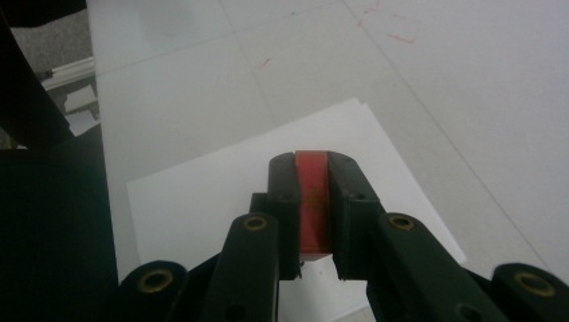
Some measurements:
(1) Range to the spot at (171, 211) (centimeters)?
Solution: about 16.1 cm
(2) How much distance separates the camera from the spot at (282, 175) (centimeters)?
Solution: about 9.2 cm
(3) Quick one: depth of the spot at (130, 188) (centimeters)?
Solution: about 16.8 cm
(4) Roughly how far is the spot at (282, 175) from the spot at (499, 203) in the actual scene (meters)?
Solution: about 0.133 m
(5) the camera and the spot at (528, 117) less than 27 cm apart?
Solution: yes
